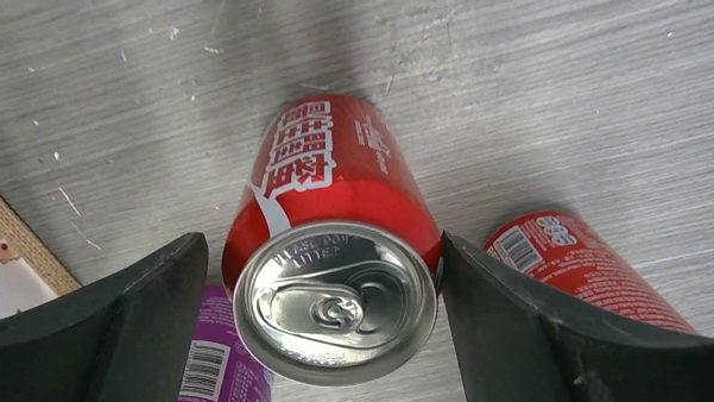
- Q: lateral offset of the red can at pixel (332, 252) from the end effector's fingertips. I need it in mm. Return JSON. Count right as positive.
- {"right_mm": 3}
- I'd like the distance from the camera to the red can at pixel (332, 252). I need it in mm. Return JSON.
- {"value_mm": 111}
